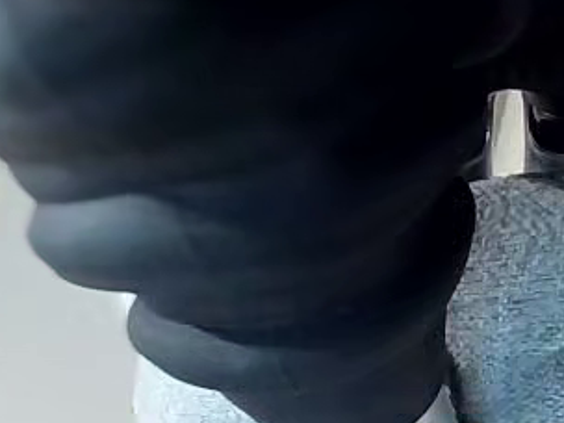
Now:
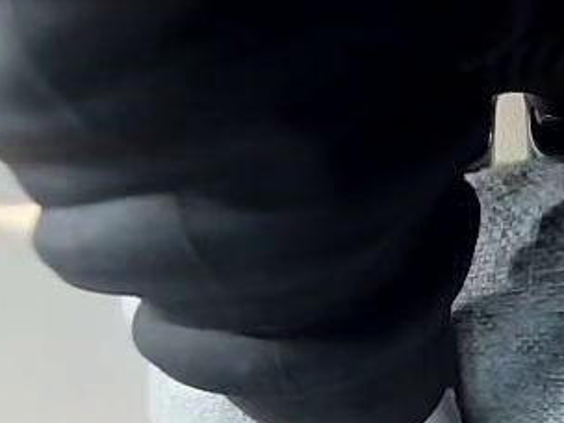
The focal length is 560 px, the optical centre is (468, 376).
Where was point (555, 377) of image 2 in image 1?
moved
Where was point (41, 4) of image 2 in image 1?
on the gripper
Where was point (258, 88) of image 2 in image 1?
on the gripper
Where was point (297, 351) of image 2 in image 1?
on the gripper
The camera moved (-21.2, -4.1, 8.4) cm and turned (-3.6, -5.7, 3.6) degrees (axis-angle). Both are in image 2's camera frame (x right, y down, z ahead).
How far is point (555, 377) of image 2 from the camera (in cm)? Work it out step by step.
In image 1: it moved, so can't triangulate
Estimated depth ~ 8.4 cm
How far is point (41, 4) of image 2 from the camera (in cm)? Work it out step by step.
In image 1: it moves with the camera, so can't triangulate
Estimated depth ~ 3.6 cm
